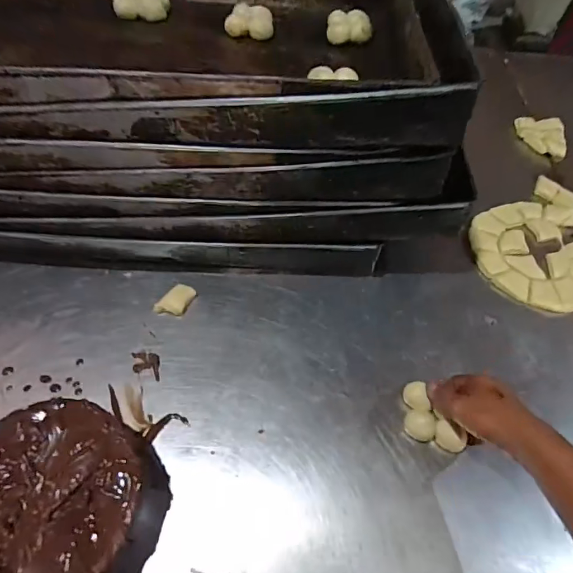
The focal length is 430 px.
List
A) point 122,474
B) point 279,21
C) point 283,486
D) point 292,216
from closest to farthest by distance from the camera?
point 122,474 < point 283,486 < point 292,216 < point 279,21

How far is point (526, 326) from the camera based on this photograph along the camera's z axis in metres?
0.581

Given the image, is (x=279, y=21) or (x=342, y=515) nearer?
(x=342, y=515)

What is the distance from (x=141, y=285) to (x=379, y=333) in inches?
13.54

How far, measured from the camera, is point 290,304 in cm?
60.9

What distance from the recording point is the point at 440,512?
1.503 ft

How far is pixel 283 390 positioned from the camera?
0.529 meters

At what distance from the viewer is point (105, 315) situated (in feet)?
1.942

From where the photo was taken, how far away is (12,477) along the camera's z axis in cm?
40.0

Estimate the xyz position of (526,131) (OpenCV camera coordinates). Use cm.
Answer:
(46.6, -30.1, 83.6)

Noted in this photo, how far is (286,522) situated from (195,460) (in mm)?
119

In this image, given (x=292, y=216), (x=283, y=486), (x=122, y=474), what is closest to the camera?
(x=122, y=474)

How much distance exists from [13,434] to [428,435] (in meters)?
0.434

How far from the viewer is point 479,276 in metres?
0.633

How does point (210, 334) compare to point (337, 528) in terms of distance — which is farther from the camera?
point (210, 334)

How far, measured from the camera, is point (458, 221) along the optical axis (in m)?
0.538

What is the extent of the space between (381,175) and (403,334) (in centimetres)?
22.1

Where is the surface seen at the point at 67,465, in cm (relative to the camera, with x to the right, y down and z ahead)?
(-21.0, 17.3, 41.4)

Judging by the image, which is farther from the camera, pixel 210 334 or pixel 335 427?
pixel 210 334

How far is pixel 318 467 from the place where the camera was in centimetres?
47.9

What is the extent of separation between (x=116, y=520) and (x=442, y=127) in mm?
492

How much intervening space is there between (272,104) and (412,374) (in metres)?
0.362

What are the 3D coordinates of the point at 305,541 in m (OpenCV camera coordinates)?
(0.020, 0.262, 0.438)
